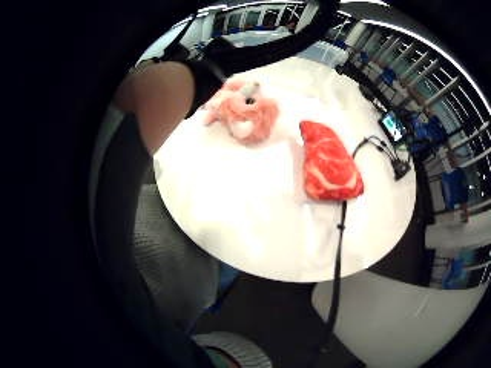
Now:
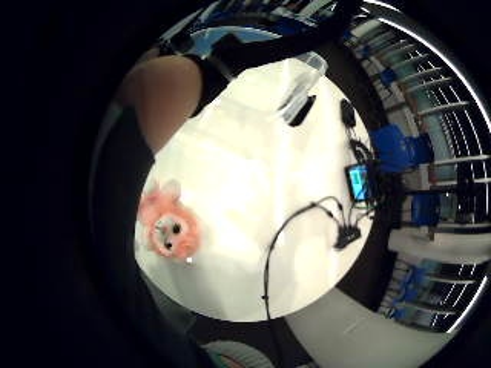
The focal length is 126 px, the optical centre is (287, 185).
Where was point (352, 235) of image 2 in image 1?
[403, 167]
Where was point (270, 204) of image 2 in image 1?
[337, 126]
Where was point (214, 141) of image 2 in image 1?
[286, 88]
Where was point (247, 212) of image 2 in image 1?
hidden
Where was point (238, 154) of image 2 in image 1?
[305, 96]
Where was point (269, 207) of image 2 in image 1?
[336, 128]
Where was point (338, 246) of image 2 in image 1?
[397, 177]
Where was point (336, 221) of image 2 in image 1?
[387, 155]
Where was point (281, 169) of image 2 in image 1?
[336, 110]
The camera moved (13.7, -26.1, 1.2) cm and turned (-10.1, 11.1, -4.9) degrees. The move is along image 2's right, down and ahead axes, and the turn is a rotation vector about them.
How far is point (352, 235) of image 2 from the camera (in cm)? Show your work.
Same point in image 1: (403, 167)
Lens distortion: too large to triangulate
Depth by eye ~ 35.6 cm
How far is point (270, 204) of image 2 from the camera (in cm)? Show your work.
Same point in image 1: (337, 126)
Lens distortion: too large to triangulate
Depth by eye ~ 29.6 cm
